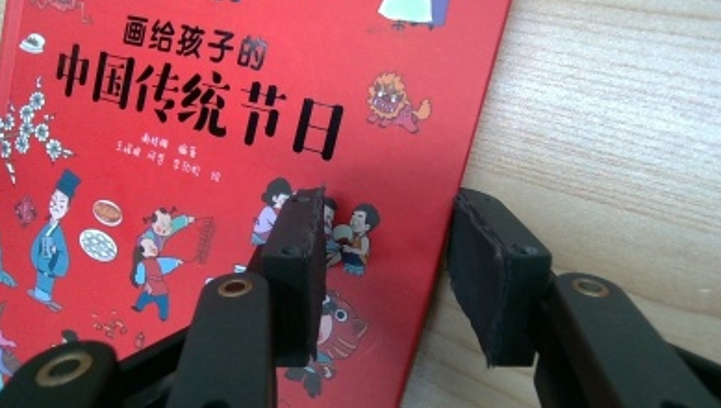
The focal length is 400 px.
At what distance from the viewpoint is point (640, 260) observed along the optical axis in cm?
9.8

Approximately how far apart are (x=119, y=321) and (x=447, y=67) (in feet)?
0.410

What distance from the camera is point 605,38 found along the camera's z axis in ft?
0.323

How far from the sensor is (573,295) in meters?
0.065

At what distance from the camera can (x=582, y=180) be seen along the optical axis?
10.1 cm

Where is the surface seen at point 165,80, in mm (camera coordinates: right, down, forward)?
(-56, -36, 114)

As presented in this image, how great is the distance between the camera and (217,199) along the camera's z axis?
11.0cm

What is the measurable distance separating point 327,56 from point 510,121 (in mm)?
50

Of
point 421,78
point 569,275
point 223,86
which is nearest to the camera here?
point 569,275

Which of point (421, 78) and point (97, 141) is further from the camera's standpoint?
point (97, 141)

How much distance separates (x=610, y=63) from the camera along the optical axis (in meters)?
0.098

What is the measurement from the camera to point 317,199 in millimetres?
93

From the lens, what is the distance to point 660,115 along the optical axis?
96 millimetres

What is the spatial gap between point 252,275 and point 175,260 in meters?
0.059

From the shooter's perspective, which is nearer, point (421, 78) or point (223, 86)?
point (421, 78)

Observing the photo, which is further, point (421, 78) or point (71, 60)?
point (71, 60)

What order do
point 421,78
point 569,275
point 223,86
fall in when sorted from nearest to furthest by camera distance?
point 569,275 → point 421,78 → point 223,86

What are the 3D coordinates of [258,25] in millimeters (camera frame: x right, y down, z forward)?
(-26, -46, 101)

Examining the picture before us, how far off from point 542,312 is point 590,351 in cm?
1.5

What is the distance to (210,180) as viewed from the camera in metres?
0.111

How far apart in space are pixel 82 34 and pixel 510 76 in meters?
0.132

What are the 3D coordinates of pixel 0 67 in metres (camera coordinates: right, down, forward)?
(-0.136, -0.051, 0.148)

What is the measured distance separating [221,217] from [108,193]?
46 millimetres
